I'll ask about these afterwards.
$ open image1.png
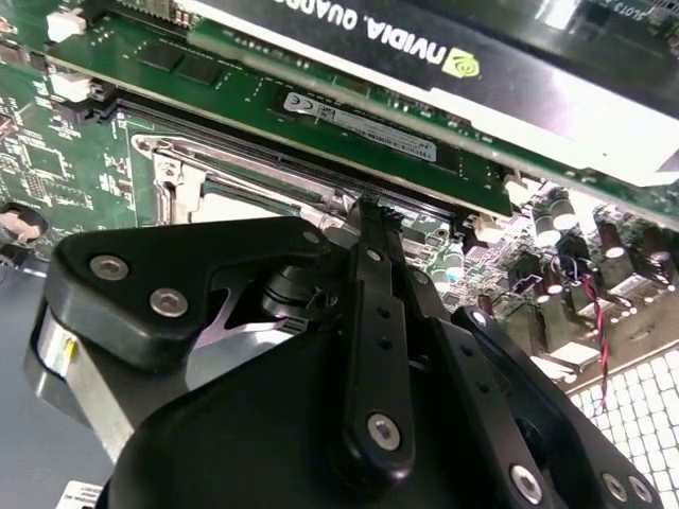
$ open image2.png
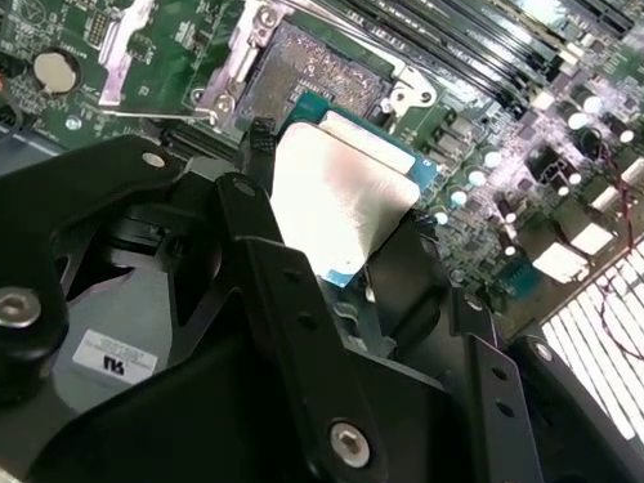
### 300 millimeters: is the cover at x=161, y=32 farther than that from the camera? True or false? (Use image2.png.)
false

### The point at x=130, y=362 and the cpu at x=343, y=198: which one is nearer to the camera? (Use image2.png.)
the cpu at x=343, y=198

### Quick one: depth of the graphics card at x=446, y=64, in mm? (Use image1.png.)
about 57 millimeters

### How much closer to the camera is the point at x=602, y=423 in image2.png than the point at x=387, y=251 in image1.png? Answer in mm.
36 millimeters

